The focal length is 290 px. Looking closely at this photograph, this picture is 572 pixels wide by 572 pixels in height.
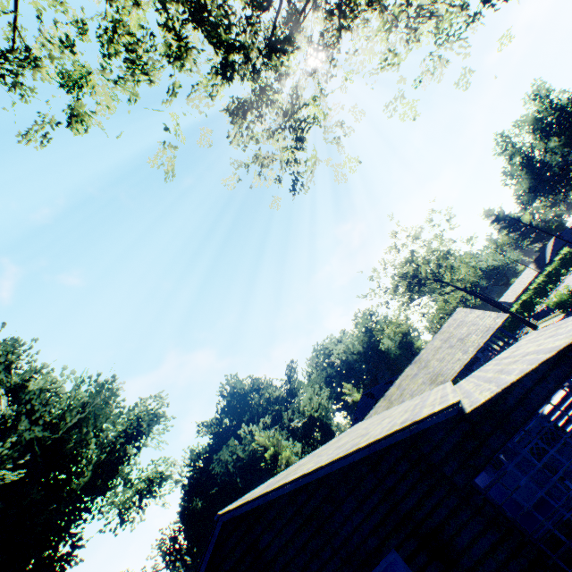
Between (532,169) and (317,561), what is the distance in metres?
103

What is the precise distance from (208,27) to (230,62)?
918 mm

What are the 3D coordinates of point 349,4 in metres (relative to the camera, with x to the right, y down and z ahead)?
(2.62, -11.58, 11.74)

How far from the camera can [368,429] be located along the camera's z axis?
33.0ft

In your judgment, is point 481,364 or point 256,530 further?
point 481,364

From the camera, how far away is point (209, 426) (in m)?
50.6

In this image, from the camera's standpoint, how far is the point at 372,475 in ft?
21.9

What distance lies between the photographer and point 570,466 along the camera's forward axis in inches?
208

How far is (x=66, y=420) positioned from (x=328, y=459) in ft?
107

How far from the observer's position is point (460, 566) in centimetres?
559

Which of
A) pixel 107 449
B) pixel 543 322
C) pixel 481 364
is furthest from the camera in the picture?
pixel 481 364

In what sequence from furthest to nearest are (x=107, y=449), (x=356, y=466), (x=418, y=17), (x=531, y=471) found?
1. (x=107, y=449)
2. (x=418, y=17)
3. (x=356, y=466)
4. (x=531, y=471)

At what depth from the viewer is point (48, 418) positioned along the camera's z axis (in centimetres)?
2670

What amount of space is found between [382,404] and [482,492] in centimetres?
1435

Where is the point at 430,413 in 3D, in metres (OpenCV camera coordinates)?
(2.99, 2.64, 5.93)

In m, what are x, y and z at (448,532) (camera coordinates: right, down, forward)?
(3.29, 5.00, 5.80)

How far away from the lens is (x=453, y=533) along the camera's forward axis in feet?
18.9

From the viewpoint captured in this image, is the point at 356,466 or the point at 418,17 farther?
the point at 418,17

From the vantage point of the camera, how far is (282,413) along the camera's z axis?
4781 centimetres

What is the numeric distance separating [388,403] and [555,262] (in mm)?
57882

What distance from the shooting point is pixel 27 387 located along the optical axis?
25359 mm

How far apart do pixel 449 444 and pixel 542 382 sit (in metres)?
2.10

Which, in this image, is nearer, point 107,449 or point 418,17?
point 418,17
